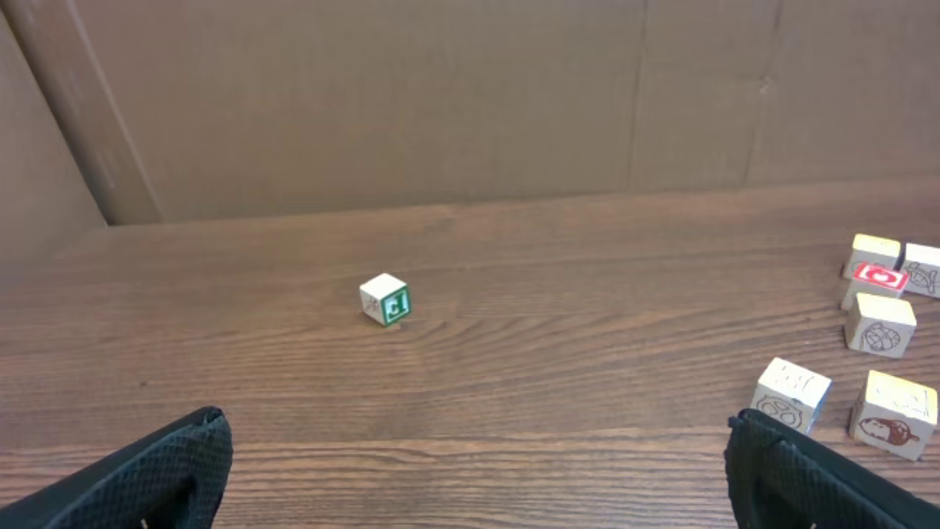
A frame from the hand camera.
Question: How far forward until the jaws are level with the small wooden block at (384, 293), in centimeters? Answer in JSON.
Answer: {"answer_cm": 27.0}

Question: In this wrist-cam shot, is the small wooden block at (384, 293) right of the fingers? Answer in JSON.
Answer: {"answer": false}

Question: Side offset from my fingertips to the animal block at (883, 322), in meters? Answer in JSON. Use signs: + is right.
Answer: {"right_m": 0.276}

